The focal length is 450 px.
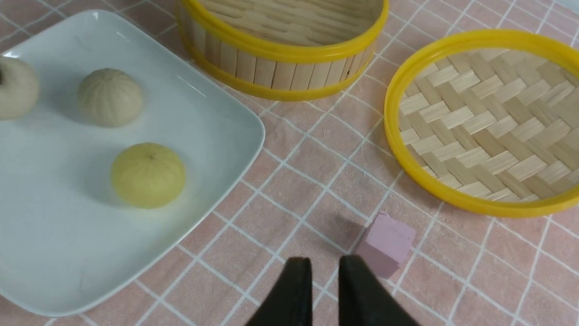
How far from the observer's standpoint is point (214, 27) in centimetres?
42.8

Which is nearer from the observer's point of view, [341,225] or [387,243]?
[387,243]

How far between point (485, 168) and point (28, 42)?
451 millimetres

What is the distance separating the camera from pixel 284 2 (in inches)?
20.63

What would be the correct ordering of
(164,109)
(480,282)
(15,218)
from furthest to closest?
(164,109) → (480,282) → (15,218)

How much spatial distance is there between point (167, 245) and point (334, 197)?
0.500 feet

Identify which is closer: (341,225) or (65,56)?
(341,225)

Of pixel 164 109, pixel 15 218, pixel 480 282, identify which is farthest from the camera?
pixel 164 109

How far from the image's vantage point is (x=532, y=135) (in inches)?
17.65

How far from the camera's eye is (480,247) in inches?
15.85

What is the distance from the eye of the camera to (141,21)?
506 millimetres

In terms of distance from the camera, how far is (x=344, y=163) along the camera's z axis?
43.5cm

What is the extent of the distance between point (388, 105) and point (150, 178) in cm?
25.7

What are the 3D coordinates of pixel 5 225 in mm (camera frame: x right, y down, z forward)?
(-215, 47, 349)

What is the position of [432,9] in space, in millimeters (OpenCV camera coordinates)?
(191, -205, 603)

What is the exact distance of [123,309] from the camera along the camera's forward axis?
336 millimetres

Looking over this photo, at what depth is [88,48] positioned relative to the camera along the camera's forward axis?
0.454 m

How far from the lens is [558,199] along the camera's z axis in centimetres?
38.8

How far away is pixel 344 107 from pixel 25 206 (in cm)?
30.4

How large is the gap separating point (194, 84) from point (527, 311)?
36.8cm

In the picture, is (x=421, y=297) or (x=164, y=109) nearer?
(x=421, y=297)

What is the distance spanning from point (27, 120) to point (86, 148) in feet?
0.191

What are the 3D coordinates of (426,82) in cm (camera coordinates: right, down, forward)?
(15.3, -9.0, 50.0)
